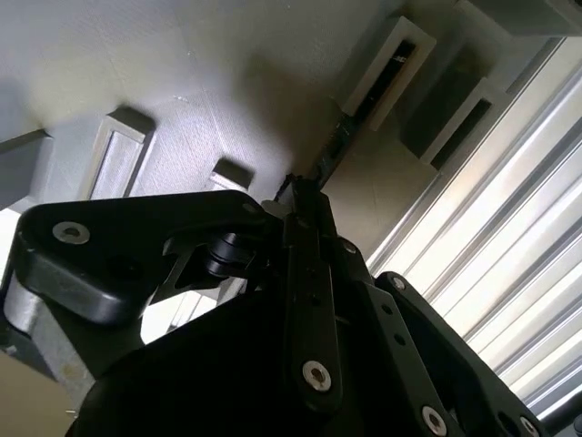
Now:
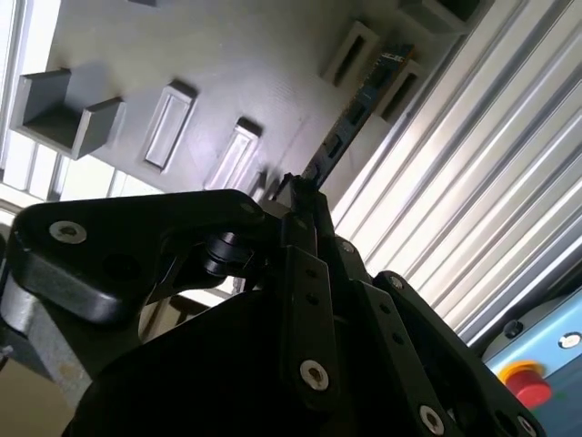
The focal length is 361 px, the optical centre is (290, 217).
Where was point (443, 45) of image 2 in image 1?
[525, 54]
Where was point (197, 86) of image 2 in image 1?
[155, 113]
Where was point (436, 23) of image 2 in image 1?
[535, 20]
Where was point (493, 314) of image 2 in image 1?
[554, 397]
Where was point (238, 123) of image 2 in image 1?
[216, 168]
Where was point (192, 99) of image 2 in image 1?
[146, 135]
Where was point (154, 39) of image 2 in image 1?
[85, 45]
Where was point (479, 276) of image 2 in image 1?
[540, 354]
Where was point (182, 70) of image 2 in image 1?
[130, 90]
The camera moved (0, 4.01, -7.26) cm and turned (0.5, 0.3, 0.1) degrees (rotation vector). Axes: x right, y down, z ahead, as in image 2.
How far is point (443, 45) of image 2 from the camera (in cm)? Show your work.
Same point in image 1: (525, 54)
Lens distortion: small
Corrected for the turn = (525, 54) rotated by (-0.5, -0.3, -0.1) degrees = (521, 58)
Disparity in x = 521 - 443 = 78 px
Pixels from centre = 521 - 290 = 231 px
Depth = (focal length · move right - pixels from centre · move ahead) / disparity = (361 · 0 - 231 · (-7.26)) / 78 = (0 - (-1677.06)) / 78 = 1677.06 / 78 = 21.5 cm
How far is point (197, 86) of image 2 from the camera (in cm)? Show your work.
Same point in image 1: (155, 113)
Lens distortion: small
Corrected for the turn = (155, 113) rotated by (-0.5, -0.3, -0.1) degrees = (153, 116)
Disparity in x = 153 - 197 = -44 px
Pixels from centre = 153 - 290 = -137 px
Depth = (focal length · move right - pixels from centre · move ahead) / disparity = (361 · 0 - (-137) · (-7.26)) / (-44) = (0 - 994.62) / (-44) = -994.62 / (-44) = 22.6 cm
